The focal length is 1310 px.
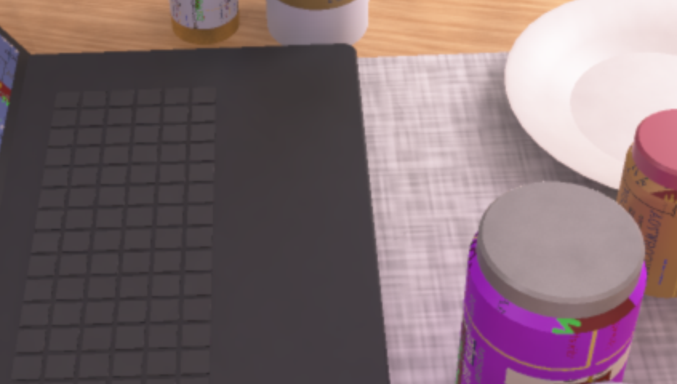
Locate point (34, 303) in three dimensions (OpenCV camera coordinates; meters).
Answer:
(-0.180, 0.066, 0.772)

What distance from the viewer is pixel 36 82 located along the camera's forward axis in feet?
2.993

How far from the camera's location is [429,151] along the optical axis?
0.882 meters

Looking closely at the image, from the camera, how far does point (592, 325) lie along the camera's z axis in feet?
2.083

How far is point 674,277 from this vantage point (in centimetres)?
77.3

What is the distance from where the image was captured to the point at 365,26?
969mm

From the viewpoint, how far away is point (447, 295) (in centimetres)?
79.4

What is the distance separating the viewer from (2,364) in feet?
2.432

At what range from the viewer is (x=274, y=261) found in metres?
0.796

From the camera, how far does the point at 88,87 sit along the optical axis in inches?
35.77

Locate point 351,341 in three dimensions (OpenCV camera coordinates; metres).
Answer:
(0.007, 0.085, 0.754)
